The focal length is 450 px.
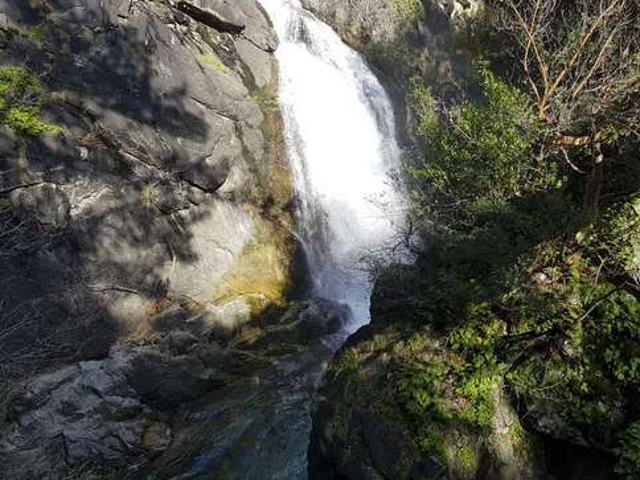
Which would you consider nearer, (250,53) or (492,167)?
(492,167)

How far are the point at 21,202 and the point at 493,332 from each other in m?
9.71

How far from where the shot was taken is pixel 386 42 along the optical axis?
2056cm

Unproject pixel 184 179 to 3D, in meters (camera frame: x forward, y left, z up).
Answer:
(12.32, 3.74, 1.68)

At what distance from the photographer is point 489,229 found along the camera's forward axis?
5765 mm

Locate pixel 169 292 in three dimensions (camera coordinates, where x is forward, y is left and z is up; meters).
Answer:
(11.66, 3.89, -1.36)

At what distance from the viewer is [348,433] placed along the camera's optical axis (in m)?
5.56

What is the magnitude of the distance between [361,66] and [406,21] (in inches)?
163

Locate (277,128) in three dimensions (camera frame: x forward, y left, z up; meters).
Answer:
(15.09, 1.45, 3.73)

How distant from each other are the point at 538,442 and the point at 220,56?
46.8 feet

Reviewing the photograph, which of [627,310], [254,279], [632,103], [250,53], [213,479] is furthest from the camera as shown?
[250,53]

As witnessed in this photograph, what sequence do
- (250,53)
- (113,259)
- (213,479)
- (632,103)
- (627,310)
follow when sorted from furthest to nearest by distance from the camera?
(250,53) → (113,259) → (213,479) → (632,103) → (627,310)

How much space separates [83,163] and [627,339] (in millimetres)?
11076

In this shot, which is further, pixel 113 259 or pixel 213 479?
pixel 113 259

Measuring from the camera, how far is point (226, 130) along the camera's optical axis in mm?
13553

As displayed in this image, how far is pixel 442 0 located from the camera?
22.2 meters

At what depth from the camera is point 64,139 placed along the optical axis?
10.5 meters

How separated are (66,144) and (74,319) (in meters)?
4.12

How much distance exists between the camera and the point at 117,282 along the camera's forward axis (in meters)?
10.9

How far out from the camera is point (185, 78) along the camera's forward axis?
42.8 ft

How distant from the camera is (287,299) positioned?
516 inches

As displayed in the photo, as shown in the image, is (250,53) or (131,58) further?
(250,53)

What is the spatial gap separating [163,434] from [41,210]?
556 cm
